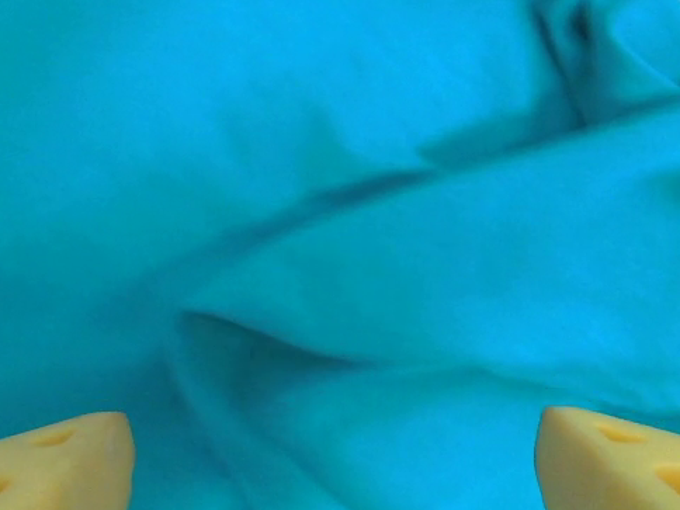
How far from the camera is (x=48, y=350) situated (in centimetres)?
14.8

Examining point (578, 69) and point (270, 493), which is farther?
point (578, 69)

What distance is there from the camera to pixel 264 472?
0.502ft

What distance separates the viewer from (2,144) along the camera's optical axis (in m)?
0.155

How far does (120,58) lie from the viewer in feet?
0.554

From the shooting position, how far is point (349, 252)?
15.8 cm

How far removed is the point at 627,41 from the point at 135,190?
178 mm

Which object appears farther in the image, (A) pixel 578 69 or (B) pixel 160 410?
(A) pixel 578 69

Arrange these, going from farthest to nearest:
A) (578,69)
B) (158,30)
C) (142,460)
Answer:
1. (578,69)
2. (158,30)
3. (142,460)

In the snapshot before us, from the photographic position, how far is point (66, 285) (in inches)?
6.02

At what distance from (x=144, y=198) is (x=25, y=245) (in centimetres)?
3.5

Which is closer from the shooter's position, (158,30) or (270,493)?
(270,493)

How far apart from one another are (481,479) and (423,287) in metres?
0.060

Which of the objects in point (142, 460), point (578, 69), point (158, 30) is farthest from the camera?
point (578, 69)

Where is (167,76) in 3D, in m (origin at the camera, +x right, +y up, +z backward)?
(-0.055, 0.057, -0.172)

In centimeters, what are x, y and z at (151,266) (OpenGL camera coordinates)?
(-5.5, -0.3, -16.0)

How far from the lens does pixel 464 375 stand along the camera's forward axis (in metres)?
0.171

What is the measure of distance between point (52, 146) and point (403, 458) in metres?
0.137

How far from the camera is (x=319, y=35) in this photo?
0.613 ft

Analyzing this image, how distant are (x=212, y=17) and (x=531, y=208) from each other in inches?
4.72

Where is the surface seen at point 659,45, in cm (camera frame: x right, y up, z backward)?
(11.6, 7.6, -19.9)

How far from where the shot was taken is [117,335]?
15.4 centimetres

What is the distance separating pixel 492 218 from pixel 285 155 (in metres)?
0.068
